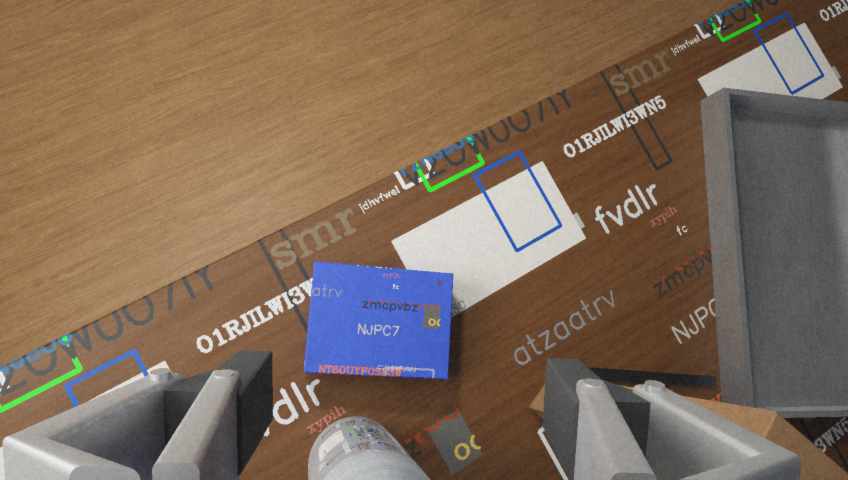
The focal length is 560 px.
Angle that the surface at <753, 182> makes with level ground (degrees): 0
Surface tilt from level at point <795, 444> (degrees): 0
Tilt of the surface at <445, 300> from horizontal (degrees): 0
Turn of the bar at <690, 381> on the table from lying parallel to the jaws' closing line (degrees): 3
